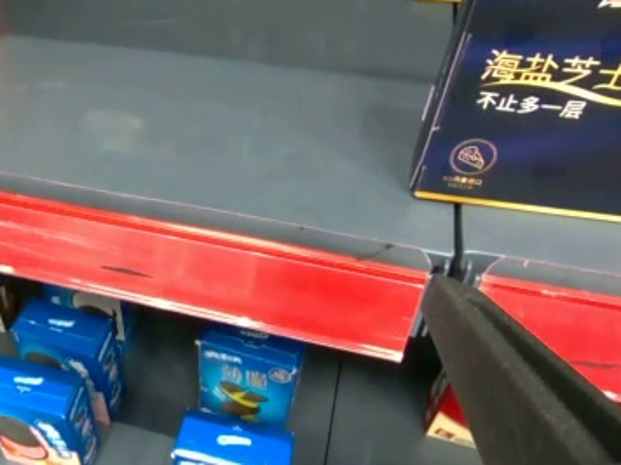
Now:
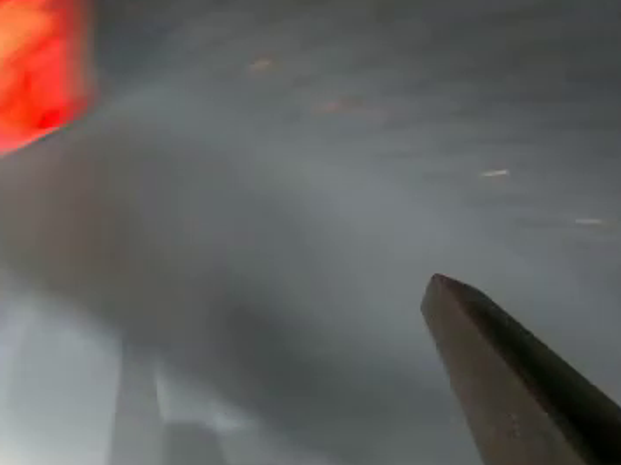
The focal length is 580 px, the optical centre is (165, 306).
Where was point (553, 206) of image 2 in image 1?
out of view
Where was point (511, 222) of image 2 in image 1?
out of view
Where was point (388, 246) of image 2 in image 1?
out of view
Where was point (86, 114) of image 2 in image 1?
out of view
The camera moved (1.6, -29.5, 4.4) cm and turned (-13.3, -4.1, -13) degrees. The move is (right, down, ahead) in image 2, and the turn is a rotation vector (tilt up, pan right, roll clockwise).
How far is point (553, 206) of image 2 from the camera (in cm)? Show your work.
In image 1: out of view, so can't triangulate
Depth by eye ≈ 29.9 cm
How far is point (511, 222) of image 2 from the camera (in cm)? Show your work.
In image 1: out of view, so can't triangulate
Depth by eye ≈ 31.1 cm
